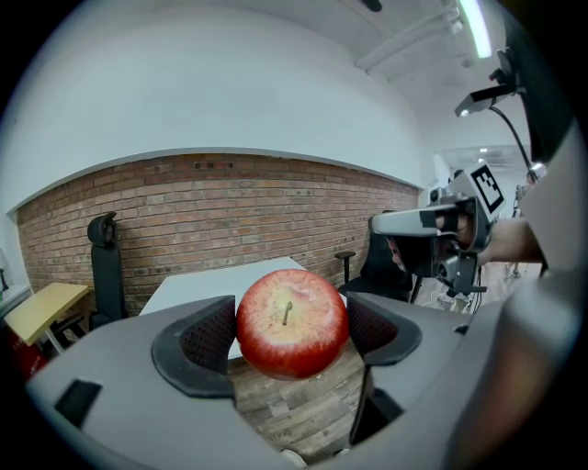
Operator: How far are the surface at [205, 142] and the surface at [313, 339] from each other, in inches?
Robot: Approximately 32 inches.
Operator: Checking: how far is the apple at [292, 323] from my camera right now, in inches?
Robot: Approximately 3 inches.
Operator: Determine the distance from the surface at [291, 166] to the surface at [360, 262]. [inches]
Robot: Approximately 47 inches.
